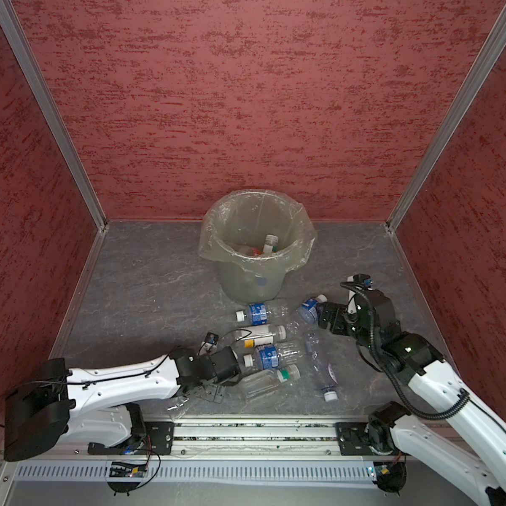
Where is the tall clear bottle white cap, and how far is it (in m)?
(324, 362), 0.885 m
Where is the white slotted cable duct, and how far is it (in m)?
(192, 470), 0.725 m
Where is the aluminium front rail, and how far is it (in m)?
(195, 437), 0.777 m
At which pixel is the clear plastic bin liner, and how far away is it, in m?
(261, 233), 1.010 m
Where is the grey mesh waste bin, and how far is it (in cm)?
(255, 238), 102.1 cm
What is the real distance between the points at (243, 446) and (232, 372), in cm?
26.2
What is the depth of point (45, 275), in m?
0.92
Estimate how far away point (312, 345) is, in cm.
91.4
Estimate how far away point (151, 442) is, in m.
0.75
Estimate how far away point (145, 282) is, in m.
1.06
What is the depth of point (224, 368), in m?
0.62
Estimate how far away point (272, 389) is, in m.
0.79
